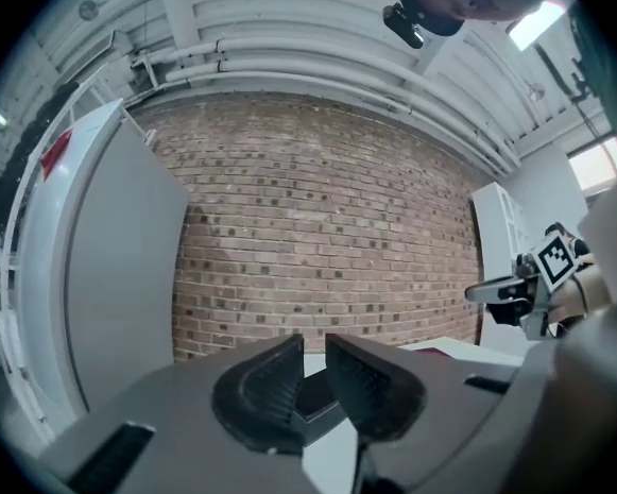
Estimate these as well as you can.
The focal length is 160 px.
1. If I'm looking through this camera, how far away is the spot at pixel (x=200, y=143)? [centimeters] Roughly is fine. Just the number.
83
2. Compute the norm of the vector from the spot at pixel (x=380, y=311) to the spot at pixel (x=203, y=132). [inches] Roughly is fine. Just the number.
63
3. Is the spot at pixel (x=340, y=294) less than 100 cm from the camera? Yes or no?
yes
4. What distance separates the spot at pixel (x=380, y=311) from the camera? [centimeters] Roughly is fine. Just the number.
79
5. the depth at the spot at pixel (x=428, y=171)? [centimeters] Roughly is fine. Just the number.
106
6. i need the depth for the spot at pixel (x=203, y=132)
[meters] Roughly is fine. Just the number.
0.86
